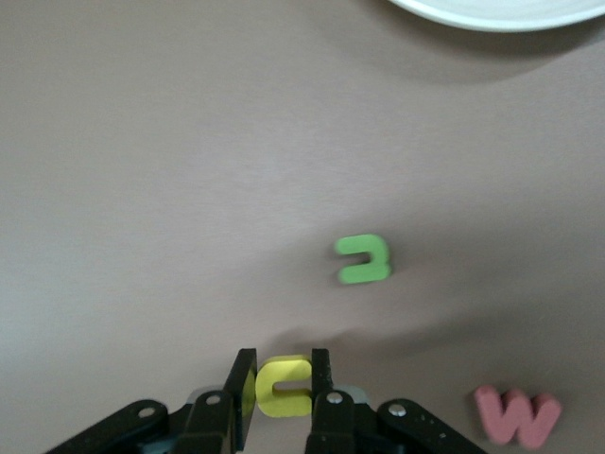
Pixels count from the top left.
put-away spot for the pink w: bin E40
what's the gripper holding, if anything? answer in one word letter
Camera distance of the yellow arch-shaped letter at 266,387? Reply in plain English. The z-distance from the camera to the yellow arch-shaped letter at 266,387 is 146 mm.
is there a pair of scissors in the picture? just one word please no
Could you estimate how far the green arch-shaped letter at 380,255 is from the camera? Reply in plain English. The estimated depth of the green arch-shaped letter at 380,255 from the camera is 178 mm.
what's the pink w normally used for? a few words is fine spelling and learning letters
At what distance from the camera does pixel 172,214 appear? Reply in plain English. The depth at pixel 172,214 is 198 mm.
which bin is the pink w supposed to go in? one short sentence it goes in bin E40.
